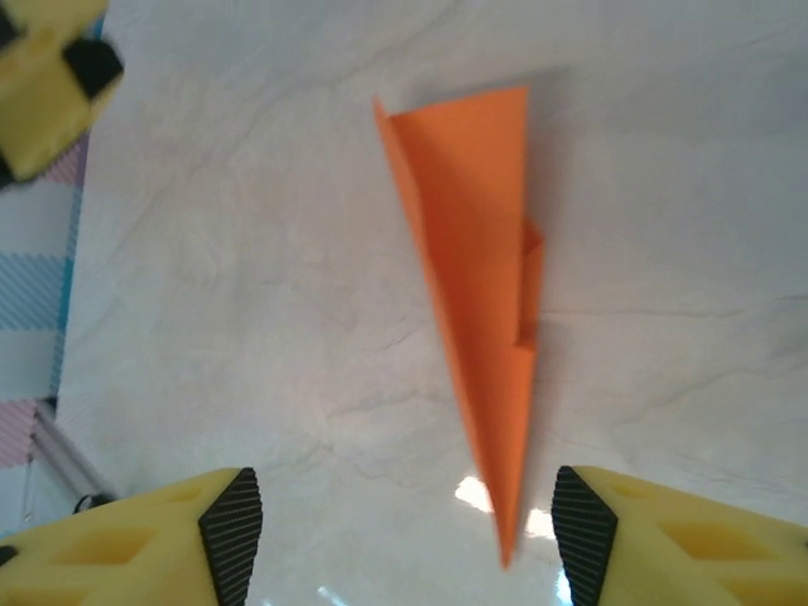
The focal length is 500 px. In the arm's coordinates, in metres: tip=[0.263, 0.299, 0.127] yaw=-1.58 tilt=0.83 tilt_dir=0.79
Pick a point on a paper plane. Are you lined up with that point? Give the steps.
Paper plane: at (475, 303)
Where the gripper would land if it went straight down: (602, 417)
Offset right in the picture ≈ -0.044 m
Offset up in the picture ≈ 0.045 m
Picture right, in the arm's axes = (cos(yaw), sin(yaw)) = (cos(-1.58), sin(-1.58)) = (-0.009, -1.000)
Picture up, in the arm's axes = (-sin(yaw), cos(yaw)) = (1.000, -0.009)
Move = offset right · picture right + offset up · picture up = -0.044 · (-0.009, -1.000) + 0.045 · (1.000, -0.009) = (0.045, 0.044) m
Goal = tip + move = (0.263, 0.299) + (0.045, 0.044) = (0.308, 0.343) m
Distance to move = √(0.045² + 0.044²) = 0.063 m
Lined up (within 0.02 m)? 0.063 ≥ 0.02, so no
